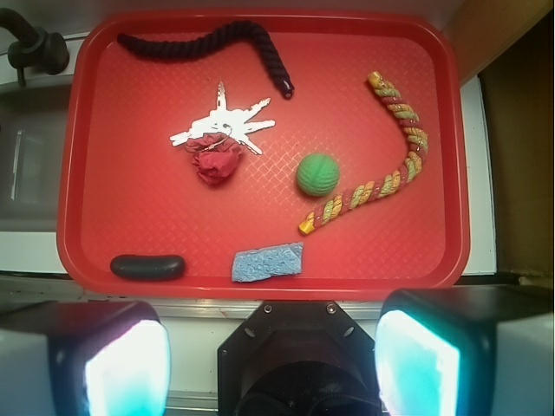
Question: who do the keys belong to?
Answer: Can't tell who owns the keys from a photo.

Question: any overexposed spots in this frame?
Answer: Yes, the inner sides of both gripper fingers are blown out with a bright cyan-white glow.

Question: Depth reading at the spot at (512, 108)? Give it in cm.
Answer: About 26.3 centimeters.

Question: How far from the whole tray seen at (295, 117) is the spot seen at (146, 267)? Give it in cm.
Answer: About 21.0 centimeters.

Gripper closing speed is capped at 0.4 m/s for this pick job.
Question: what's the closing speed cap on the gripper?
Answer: 0.4 m/s

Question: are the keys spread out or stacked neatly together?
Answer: spread out

